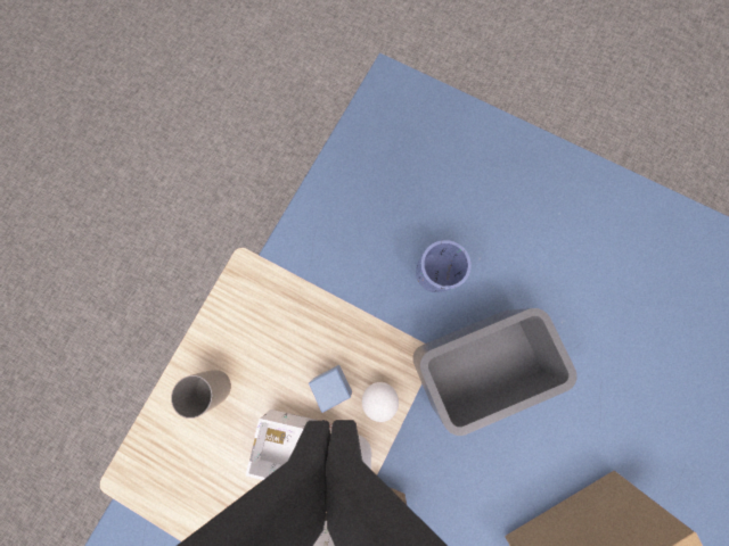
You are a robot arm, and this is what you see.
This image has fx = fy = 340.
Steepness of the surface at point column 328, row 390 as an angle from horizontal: 0°
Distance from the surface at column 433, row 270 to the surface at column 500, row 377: 5.5 inches
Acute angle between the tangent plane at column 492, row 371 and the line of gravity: 90°
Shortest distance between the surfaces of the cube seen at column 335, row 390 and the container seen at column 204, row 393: 3.7 inches
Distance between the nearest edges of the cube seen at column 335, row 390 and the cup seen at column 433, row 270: 5.2 inches
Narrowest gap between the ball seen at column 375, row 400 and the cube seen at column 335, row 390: 0.5 inches
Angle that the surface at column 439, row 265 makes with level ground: 0°
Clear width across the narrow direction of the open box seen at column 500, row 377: 2.7 inches
